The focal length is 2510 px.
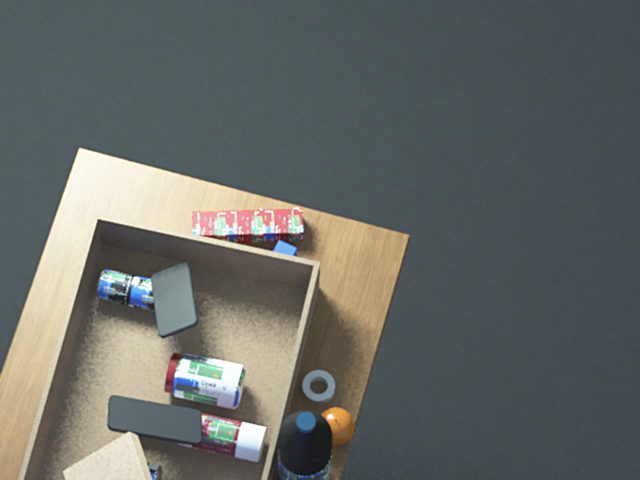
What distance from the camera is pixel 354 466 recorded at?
16.649 ft

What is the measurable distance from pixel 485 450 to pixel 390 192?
0.599m

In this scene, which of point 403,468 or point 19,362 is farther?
point 403,468

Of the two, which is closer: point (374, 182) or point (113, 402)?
point (113, 402)

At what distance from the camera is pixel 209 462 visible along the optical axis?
4.274 meters

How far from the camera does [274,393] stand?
14.183ft

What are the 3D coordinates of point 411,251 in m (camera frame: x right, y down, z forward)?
(0.192, 0.024, 5.254)

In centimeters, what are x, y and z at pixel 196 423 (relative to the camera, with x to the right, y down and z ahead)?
(-20.8, 30.9, 422.3)

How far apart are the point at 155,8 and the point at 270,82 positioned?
12.10 inches

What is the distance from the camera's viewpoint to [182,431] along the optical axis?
420.1 centimetres

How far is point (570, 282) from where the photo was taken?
5233 millimetres

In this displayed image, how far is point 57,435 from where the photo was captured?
4.288 meters

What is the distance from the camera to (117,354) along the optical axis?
4345 mm

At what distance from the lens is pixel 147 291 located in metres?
4.334

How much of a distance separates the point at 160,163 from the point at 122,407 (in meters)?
1.205

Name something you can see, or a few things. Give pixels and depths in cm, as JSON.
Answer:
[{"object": "box", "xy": [250, 225], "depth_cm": 440.0}]

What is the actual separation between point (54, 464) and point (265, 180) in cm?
120.6
